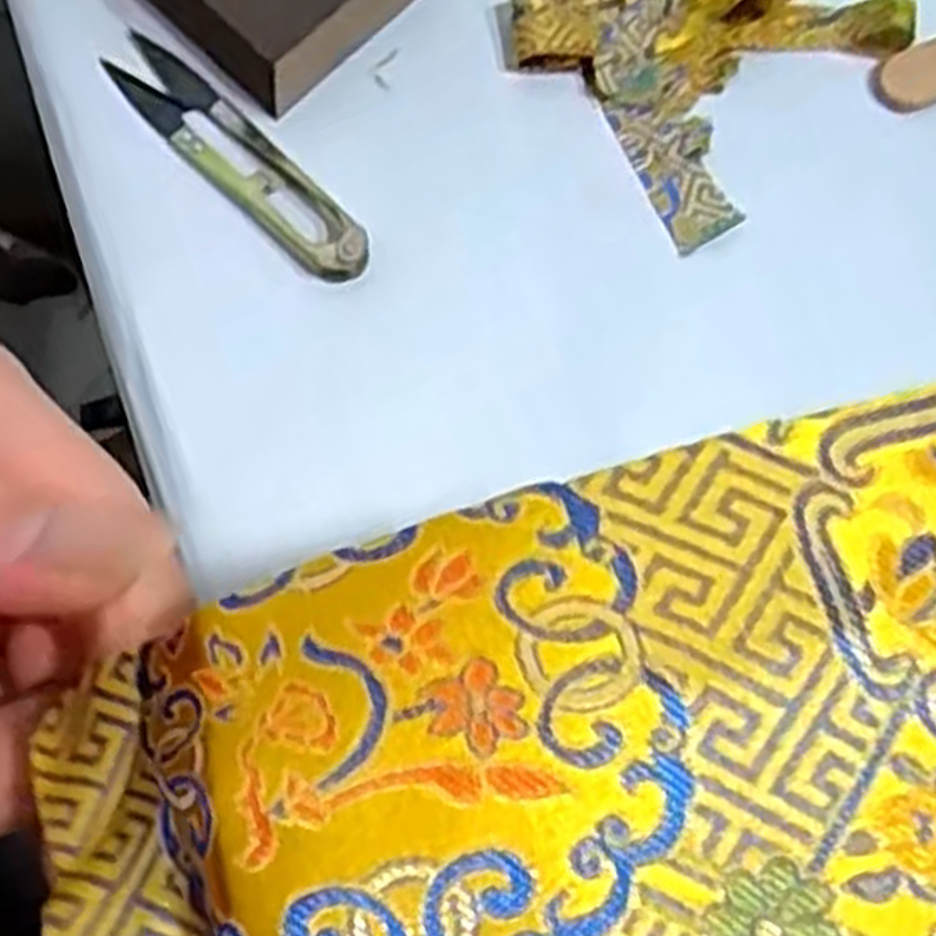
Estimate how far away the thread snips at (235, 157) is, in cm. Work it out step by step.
Endpoints: (108, 60), (350, 282)
Actual size ≈ 9.7 cm
Size in the image = √((350 − 108)² + (282 − 60)²) = 328 px
Focal length ≈ 1180 px
Distance from the camera = focal length × actual size ÷ size in the image = 1180 × 9.7 ÷ 328 = 34.9 cm
